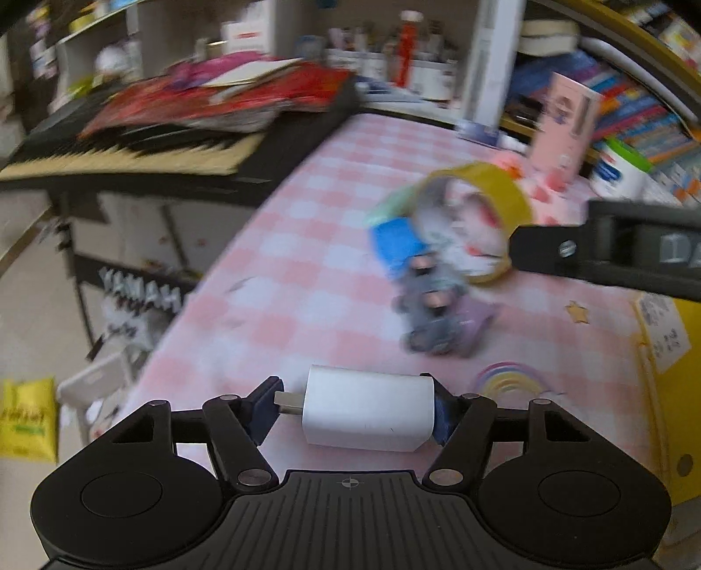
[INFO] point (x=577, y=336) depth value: 22 cm.
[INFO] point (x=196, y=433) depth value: 9 cm.
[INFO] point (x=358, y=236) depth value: 27 cm.
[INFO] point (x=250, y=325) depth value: 21 cm.
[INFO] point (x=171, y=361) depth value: 18 cm.
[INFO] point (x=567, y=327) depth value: 22 cm.
